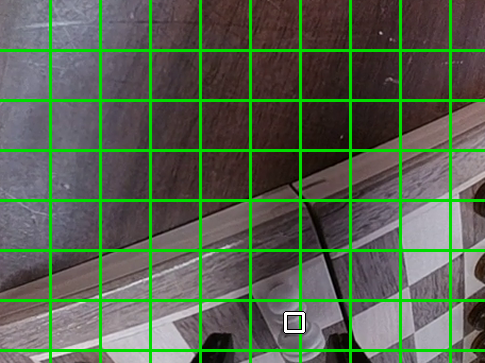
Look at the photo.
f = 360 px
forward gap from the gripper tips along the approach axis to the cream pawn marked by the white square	2.1 centimetres
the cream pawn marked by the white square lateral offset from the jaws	Right 0.5 centimetres
